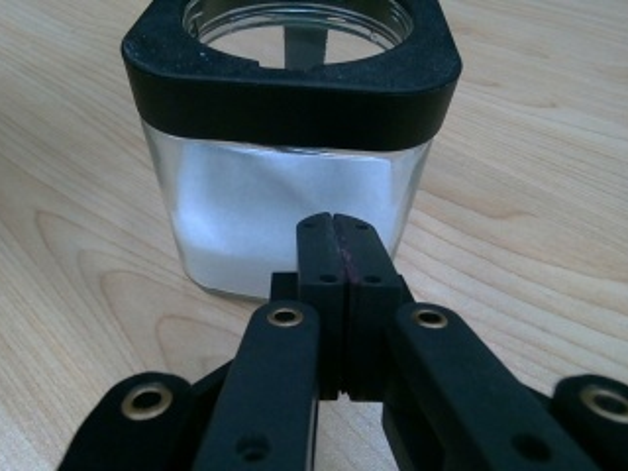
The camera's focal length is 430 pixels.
Input: What's the distance to the spot at (2, 256) from the camera position in inches?
Output: 5.9
Input: Could you estimate how far the spot at (203, 220) is from the camera in inches?
Output: 4.6
Input: How far apart, point to point, are the spot at (203, 220) and the spot at (112, 297) in inches?
Output: 2.0
Input: From where this photo was taken, how far away is the spot at (112, 297) in inches?
Output: 5.5
Input: In this picture, how far from the camera is the spot at (114, 283) in inches?
Output: 5.7
Input: What's the distance from my viewpoint to the spot at (167, 252) in inches?
Output: 6.1
Input: I want the one farther from the camera, the spot at (234, 63) or the spot at (59, 210).
Output: spot at (59, 210)
